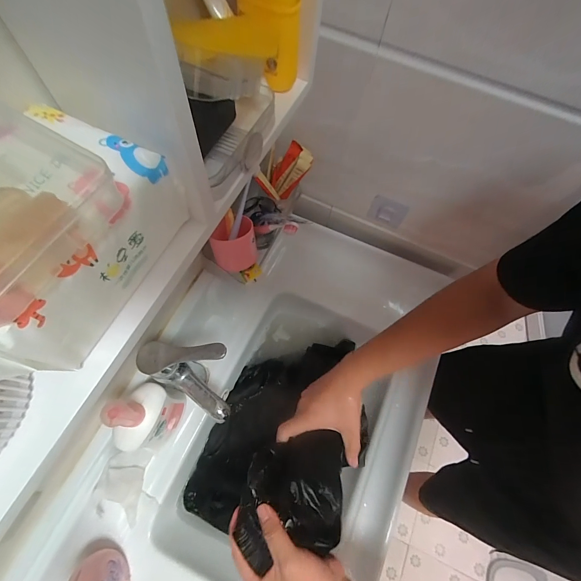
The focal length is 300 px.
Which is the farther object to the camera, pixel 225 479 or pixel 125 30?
pixel 225 479

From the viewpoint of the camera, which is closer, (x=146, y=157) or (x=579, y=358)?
(x=146, y=157)

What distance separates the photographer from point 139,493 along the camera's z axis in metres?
0.47

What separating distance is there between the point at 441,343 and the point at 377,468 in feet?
0.85

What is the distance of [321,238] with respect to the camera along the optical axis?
0.67 meters

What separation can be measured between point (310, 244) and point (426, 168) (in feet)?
0.88

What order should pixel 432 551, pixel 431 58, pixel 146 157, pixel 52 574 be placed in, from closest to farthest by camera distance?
pixel 146 157, pixel 431 58, pixel 52 574, pixel 432 551

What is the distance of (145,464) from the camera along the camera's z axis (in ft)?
1.59

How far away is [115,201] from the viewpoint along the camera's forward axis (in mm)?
184

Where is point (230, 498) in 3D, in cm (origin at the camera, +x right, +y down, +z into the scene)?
(-10.6, 37.2, 52.8)

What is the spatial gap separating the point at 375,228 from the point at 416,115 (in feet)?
0.79

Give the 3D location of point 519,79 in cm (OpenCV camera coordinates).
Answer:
(25.0, -23.0, 34.6)

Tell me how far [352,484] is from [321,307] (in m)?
0.33

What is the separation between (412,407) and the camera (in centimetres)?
54.2

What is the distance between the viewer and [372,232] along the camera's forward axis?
0.65 metres

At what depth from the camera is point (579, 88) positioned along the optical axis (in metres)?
0.34

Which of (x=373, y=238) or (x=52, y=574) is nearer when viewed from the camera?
(x=52, y=574)

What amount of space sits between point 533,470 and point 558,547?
9.7 centimetres

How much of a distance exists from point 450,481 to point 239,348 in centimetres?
56.0

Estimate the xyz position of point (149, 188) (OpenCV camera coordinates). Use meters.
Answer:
(-0.094, -0.068, 0.203)

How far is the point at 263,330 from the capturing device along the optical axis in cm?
65.2

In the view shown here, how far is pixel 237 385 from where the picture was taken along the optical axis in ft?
1.98

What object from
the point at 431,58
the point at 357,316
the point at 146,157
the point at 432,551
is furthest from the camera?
the point at 432,551
